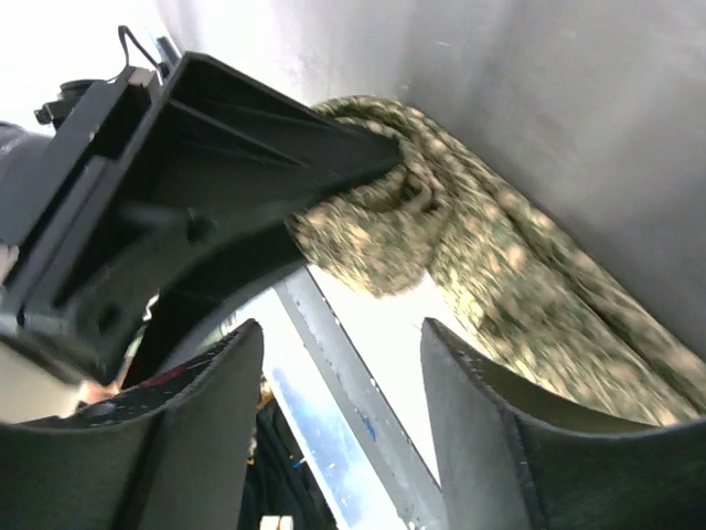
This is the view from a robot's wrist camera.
| the spot at 38,194 compared to the spot at 247,46, nearer | The spot at 38,194. |
| the spot at 385,190 compared to the spot at 239,33, nearer | The spot at 385,190. |
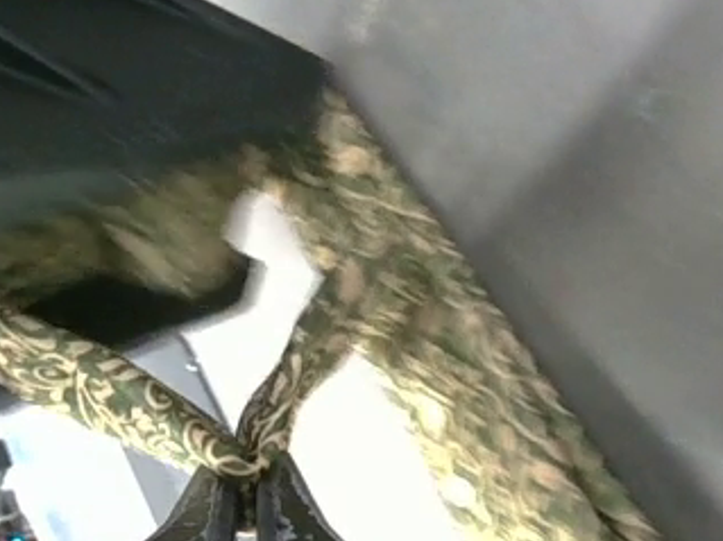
| the spot at 431,84 compared to the spot at 32,501, nearer | The spot at 431,84. |
| the spot at 390,202 compared to the spot at 284,93, nearer | The spot at 284,93. |
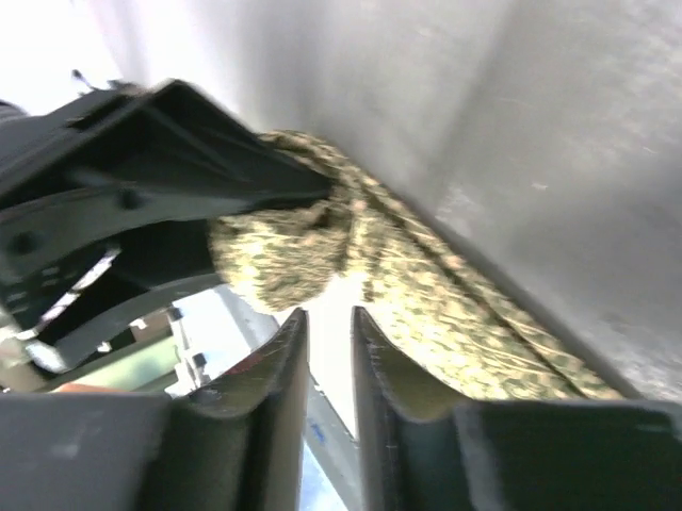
| the spot at 60,364 compared to the spot at 144,465, nearer | The spot at 144,465. |
| the spot at 18,323 compared to the spot at 465,82, nearer | The spot at 465,82. |
